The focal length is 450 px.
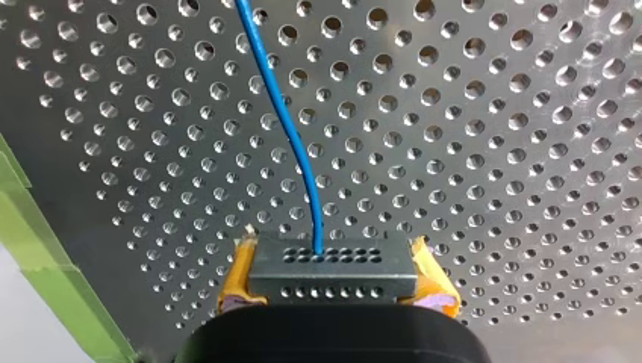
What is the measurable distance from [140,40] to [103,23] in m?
0.016

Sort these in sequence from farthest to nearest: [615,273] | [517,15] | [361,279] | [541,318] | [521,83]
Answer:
[541,318] > [615,273] > [521,83] > [517,15] > [361,279]

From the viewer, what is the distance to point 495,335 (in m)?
0.320

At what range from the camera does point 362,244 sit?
0.404 feet

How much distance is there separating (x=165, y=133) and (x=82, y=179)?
0.207 feet

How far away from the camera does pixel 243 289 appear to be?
0.114m

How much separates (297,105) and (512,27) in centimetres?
10.2

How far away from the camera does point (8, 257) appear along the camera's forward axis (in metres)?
0.309

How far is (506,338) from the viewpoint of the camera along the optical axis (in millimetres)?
321

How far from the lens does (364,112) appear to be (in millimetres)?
226

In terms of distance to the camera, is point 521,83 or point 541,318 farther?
point 541,318

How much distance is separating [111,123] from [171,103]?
0.037 metres

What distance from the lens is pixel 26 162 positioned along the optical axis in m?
0.258

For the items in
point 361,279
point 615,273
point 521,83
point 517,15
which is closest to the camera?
point 361,279

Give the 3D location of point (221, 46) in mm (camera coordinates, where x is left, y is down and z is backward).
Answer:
(47, -68, -211)

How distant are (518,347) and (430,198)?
15.1 cm

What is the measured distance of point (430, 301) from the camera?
0.376 ft

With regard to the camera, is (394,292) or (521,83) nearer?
(394,292)

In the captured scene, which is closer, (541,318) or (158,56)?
(158,56)

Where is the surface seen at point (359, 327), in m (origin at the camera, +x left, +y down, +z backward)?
(-0.006, 0.023, -0.080)

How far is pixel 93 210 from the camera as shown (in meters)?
0.276

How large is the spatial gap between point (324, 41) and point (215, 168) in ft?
0.306

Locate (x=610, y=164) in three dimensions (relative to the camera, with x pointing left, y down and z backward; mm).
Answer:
(-147, -15, -233)
